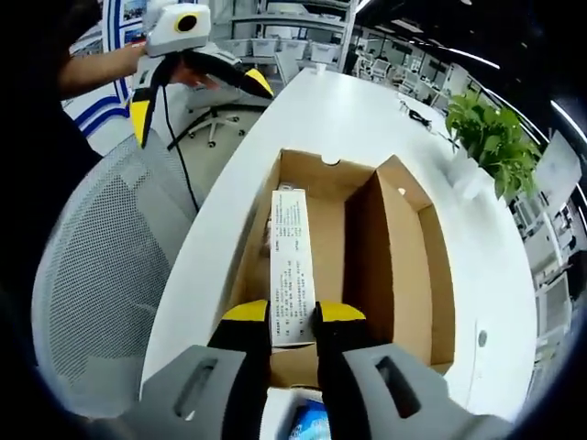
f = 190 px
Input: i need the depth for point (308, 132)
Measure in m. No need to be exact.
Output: Point (308, 132) sits 0.49 m from the camera.
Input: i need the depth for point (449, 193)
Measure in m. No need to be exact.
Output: Point (449, 193) sits 0.43 m from the camera.
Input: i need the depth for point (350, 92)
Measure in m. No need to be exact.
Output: Point (350, 92) sits 0.84 m from the camera.
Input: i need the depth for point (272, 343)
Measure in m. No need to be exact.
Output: Point (272, 343) sits 0.09 m from the camera.
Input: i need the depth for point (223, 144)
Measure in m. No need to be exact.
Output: Point (223, 144) sits 1.66 m from the camera.
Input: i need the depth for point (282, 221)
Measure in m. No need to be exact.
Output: Point (282, 221) sits 0.14 m from the camera.
